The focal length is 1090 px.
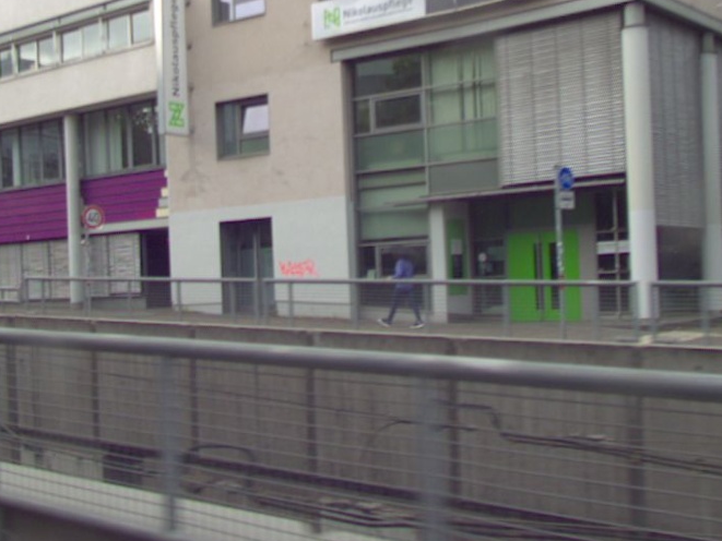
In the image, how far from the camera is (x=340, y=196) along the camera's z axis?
2758 centimetres

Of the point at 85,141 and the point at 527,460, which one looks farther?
the point at 85,141

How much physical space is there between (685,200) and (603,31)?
4261mm

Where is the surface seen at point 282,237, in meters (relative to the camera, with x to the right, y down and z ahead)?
(-2.11, -0.84, 28.50)

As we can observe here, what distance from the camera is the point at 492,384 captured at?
11911 mm

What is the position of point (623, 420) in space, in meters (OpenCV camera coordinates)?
(2.53, 1.44, 11.08)

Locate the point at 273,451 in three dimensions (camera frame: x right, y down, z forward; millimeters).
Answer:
(-1119, 2199, 13618)

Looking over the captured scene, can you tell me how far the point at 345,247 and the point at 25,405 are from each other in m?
12.3

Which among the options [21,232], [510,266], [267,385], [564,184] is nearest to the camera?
[267,385]

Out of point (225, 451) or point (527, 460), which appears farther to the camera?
point (225, 451)

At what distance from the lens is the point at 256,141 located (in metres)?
29.1

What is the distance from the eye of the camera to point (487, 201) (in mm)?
26224

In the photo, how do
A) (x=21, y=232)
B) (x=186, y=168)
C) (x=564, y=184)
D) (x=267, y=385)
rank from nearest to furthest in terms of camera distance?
(x=267, y=385) < (x=564, y=184) < (x=186, y=168) < (x=21, y=232)

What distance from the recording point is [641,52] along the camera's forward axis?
23325mm

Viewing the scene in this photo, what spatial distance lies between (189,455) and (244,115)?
54.5ft

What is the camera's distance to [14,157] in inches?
1436

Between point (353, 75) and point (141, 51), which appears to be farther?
point (141, 51)

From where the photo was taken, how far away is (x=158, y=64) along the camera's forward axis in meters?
29.1

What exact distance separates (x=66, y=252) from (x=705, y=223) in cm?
1922

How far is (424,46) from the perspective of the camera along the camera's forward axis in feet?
86.3

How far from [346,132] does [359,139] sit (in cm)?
36

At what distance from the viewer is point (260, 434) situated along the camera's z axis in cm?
1371

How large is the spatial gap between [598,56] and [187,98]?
37.5ft
